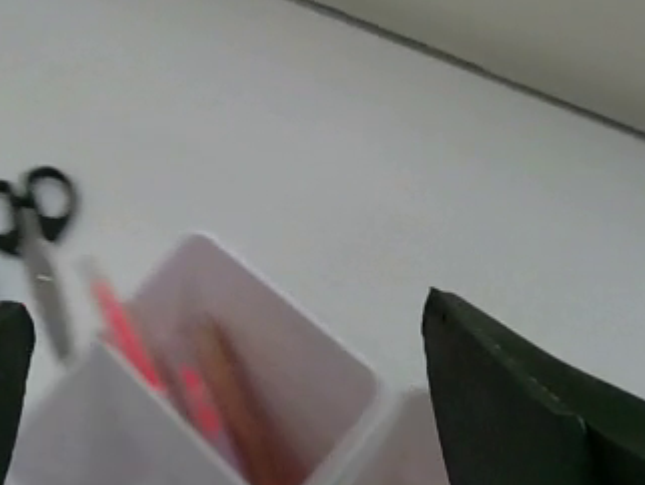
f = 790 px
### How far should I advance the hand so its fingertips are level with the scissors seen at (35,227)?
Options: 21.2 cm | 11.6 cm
21.2 cm

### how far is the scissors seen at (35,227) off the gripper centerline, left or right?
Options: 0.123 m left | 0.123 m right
0.123 m left

